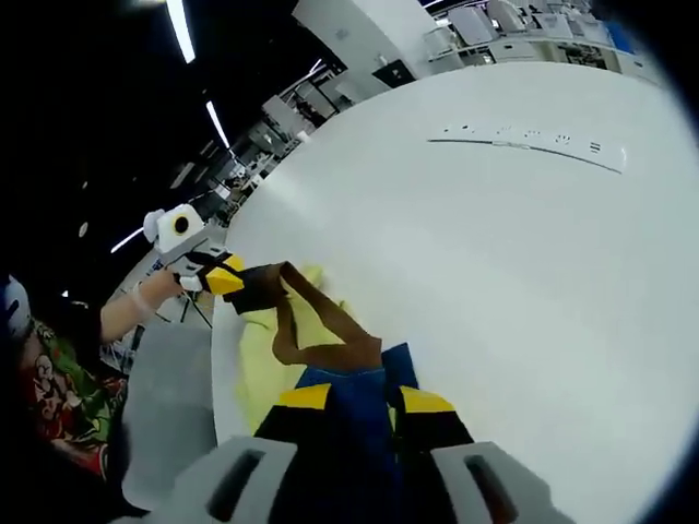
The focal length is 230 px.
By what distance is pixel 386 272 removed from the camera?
0.684ft

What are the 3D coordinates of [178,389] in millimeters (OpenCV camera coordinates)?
(-376, 224, 325)

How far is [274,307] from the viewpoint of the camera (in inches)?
8.93

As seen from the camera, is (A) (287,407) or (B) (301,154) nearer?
(A) (287,407)

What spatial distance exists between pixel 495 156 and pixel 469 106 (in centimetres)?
22.0

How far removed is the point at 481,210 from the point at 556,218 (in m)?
0.070

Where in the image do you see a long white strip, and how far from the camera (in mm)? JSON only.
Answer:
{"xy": [530, 147], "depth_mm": 178}

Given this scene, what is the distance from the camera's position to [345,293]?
22.7 cm

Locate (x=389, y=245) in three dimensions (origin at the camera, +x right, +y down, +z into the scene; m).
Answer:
(0.028, -0.035, 0.227)

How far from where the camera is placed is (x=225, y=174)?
4623mm

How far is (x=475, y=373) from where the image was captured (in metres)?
0.117

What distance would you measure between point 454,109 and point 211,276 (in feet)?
1.627

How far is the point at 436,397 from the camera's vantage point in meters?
0.087

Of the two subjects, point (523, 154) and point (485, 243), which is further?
point (523, 154)

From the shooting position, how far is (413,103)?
0.507 meters

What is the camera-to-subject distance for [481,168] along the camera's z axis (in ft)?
0.686

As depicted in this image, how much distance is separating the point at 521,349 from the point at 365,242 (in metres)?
0.190

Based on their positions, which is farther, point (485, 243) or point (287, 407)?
point (485, 243)
